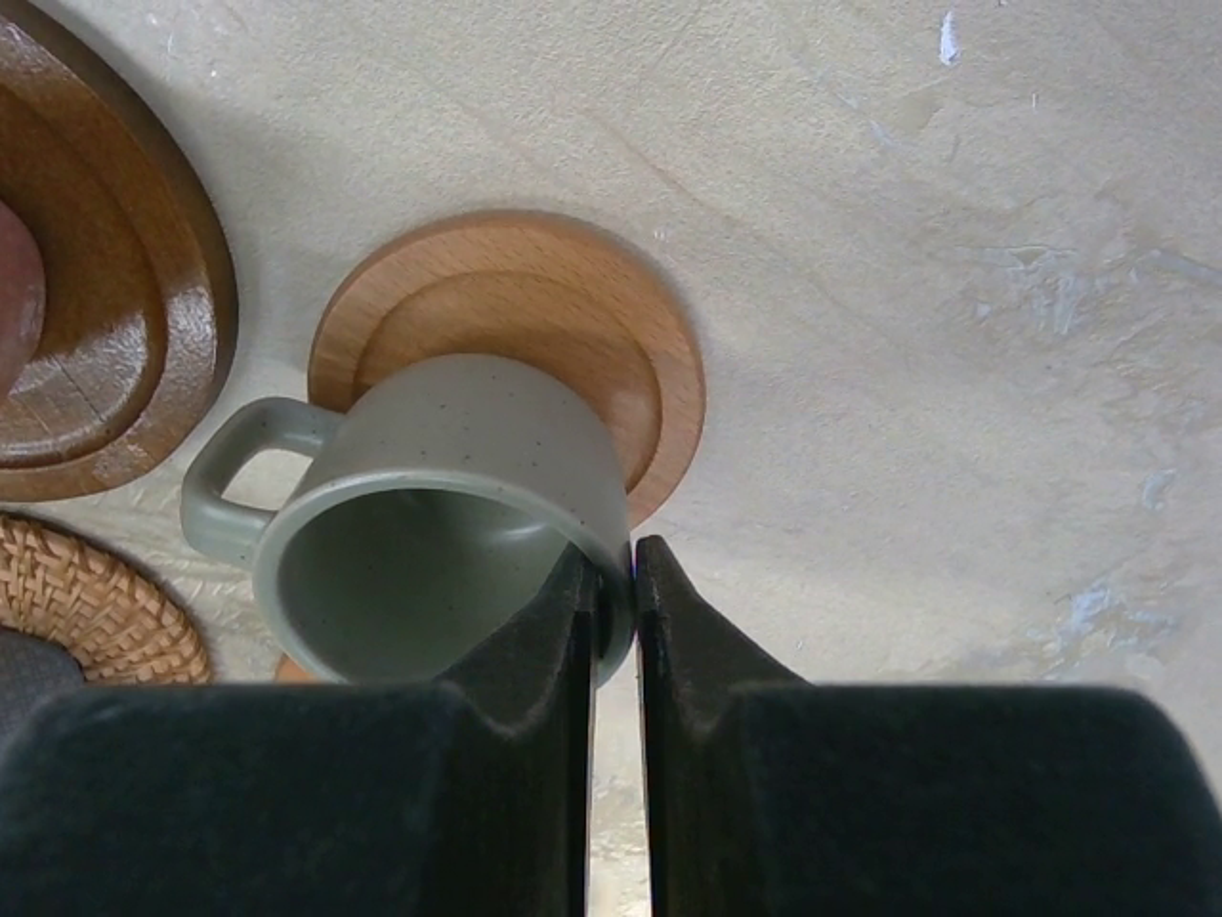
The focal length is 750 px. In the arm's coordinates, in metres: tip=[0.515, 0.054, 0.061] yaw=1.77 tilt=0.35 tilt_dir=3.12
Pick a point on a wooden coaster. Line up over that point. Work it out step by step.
Wooden coaster: pixel (541, 291)
Going straight down, the gripper lands at: (607, 455)
Offset right in the picture ≈ -0.013 m
Offset up in the picture ≈ 0.041 m
Picture right, in the arm's axes = (cos(yaw), sin(yaw)) = (cos(1.77), sin(1.77)) = (-0.198, 0.980)
Picture up, in the arm's axes = (-sin(yaw), cos(yaw)) = (-0.980, -0.198)
Move = offset right × picture right + offset up × picture up = -0.013 × (-0.198, 0.980) + 0.041 × (-0.980, -0.198) = (-0.038, -0.021) m
Target = tip + move = (0.515, 0.054) + (-0.038, -0.021) = (0.477, 0.033) m
Distance to move = √((-0.038)² + (-0.021)²) = 0.043 m
Already lined up (within 0.02 m)? 0.043 ≥ 0.02, so no
